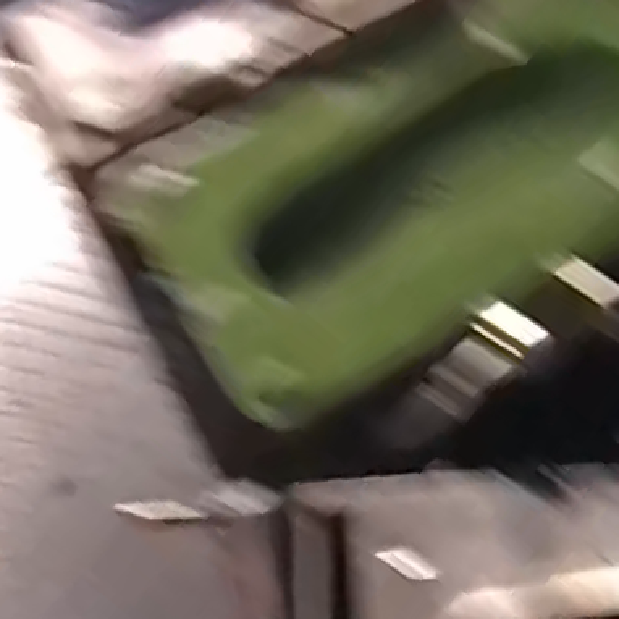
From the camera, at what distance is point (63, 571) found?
1393 mm

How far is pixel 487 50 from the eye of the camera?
582 millimetres

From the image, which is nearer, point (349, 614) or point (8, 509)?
point (349, 614)

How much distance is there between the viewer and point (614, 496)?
511mm

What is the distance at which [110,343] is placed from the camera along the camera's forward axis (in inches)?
54.74

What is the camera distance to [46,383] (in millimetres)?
1388

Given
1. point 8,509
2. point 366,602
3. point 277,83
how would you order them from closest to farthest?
point 366,602 < point 277,83 < point 8,509

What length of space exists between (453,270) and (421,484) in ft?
0.421

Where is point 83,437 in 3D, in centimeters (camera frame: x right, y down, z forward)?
(-31.5, 17.9, 139.2)

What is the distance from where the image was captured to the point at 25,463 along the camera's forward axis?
1384mm

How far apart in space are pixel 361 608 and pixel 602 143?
0.298 m

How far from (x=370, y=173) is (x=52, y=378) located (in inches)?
36.13

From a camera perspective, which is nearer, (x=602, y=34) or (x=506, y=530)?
(x=506, y=530)

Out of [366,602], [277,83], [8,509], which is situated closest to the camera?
[366,602]

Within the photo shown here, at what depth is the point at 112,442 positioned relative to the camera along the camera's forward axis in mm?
1394

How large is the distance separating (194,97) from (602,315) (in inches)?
10.48

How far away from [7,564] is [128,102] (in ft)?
3.219

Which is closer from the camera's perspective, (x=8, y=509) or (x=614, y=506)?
(x=614, y=506)

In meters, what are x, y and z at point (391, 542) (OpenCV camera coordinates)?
(0.043, 0.122, 0.513)

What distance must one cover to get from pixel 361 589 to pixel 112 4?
0.373m

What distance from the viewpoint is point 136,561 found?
138.7 cm

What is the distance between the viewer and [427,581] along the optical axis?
0.504 metres

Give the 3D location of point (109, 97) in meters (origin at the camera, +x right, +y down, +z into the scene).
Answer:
(-0.116, -0.123, 0.587)
